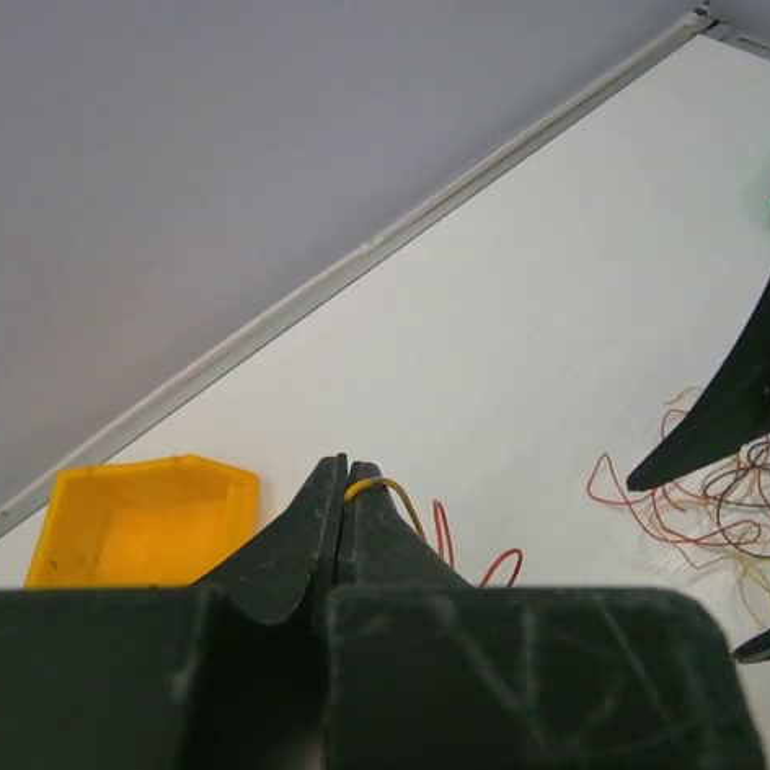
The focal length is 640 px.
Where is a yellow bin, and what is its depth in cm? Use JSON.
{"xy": [144, 522], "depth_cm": 62.4}
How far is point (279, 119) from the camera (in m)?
0.591
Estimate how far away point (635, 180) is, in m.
0.694
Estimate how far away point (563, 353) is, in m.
0.608
